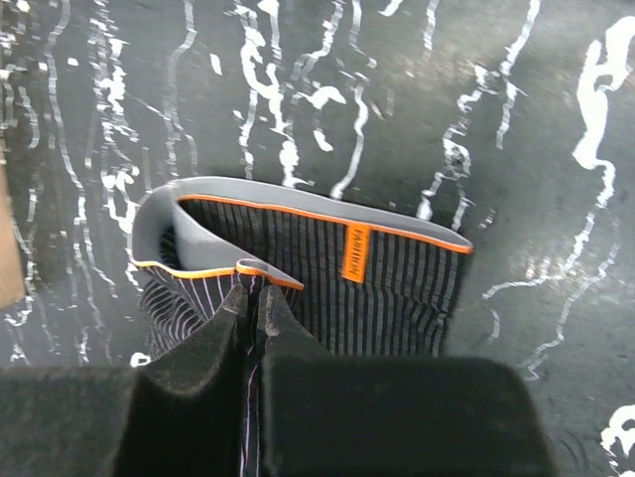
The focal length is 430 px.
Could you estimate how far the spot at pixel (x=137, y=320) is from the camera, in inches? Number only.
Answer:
11.6
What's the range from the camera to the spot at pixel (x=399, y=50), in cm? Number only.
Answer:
18.9
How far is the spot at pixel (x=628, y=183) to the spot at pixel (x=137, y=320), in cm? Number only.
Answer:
28.5
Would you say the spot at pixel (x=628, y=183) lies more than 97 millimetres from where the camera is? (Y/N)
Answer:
Y.
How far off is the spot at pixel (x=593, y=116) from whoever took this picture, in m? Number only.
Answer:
0.174
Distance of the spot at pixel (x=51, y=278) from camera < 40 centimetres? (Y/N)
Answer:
Y.
